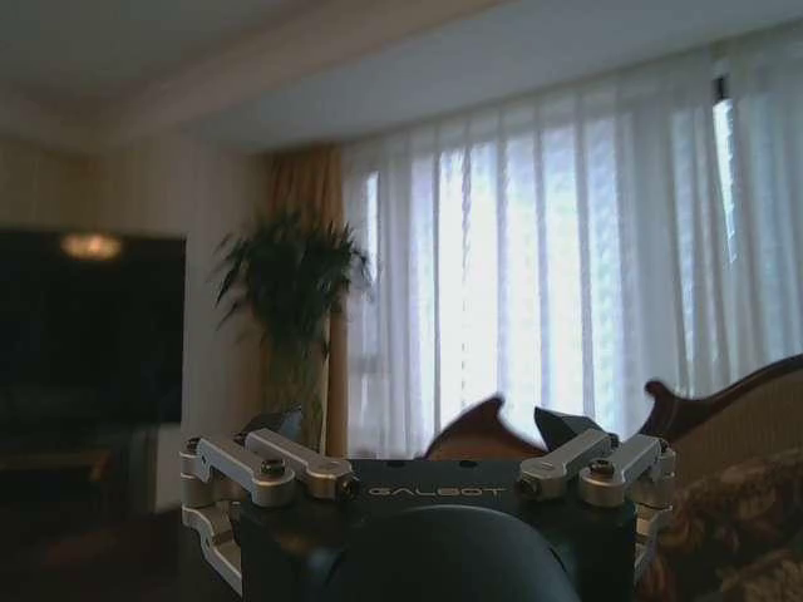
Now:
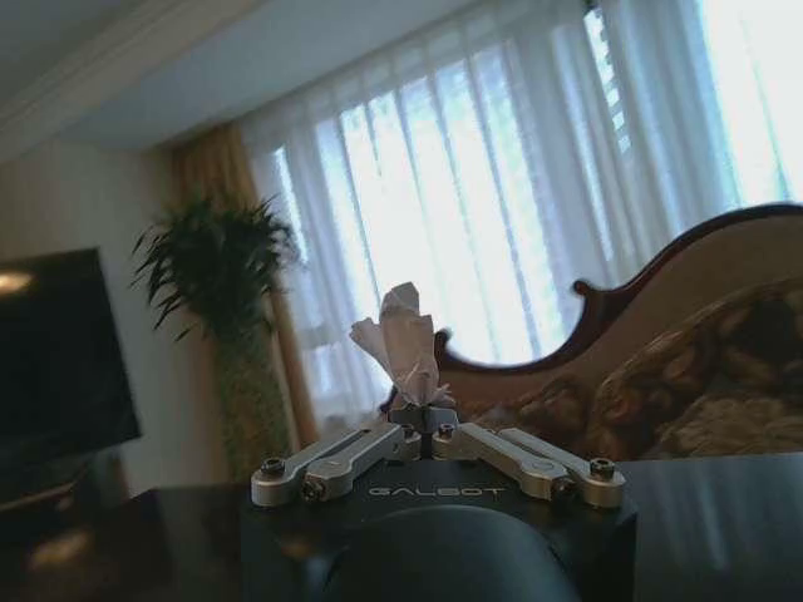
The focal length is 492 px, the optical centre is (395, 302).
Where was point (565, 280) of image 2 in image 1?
[636, 378]
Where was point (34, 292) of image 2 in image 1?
[120, 265]
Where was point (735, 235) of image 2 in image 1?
out of view
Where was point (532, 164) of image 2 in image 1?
[625, 246]
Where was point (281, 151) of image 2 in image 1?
[375, 180]
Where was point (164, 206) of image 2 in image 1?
[254, 209]
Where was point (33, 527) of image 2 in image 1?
[63, 487]
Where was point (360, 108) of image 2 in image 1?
[461, 151]
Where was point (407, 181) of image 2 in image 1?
[491, 235]
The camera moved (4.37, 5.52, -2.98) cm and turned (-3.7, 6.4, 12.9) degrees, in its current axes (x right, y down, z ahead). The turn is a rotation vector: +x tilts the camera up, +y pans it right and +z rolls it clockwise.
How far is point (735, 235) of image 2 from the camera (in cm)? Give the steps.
Same point in image 1: out of view, so can't triangulate
Depth by eye: about 145.2 cm
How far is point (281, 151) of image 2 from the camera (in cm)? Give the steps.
Same point in image 1: (375, 180)
Lens distortion: small
Without the rotation = (375, 180) rotated by (3.7, -6.4, -12.9) degrees = (288, 158)
Shift in x = 288 - 281 = 7 px, too small to triangulate
Depth by eye: about 285.9 cm
